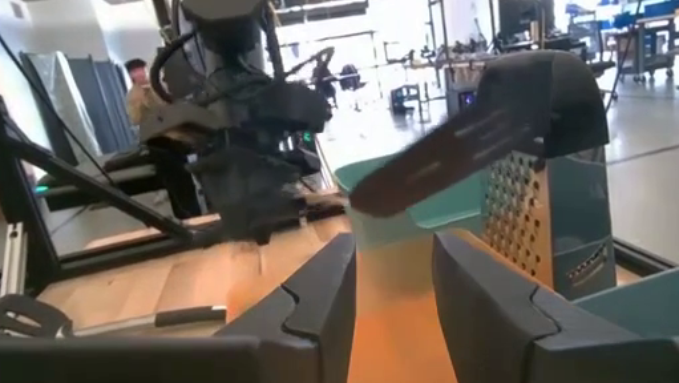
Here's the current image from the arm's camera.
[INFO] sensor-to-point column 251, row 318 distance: 6 cm
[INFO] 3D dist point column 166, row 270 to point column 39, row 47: 513 cm
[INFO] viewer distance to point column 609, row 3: 466 cm
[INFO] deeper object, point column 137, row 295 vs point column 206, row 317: Point column 137, row 295
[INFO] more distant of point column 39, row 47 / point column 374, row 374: Point column 39, row 47
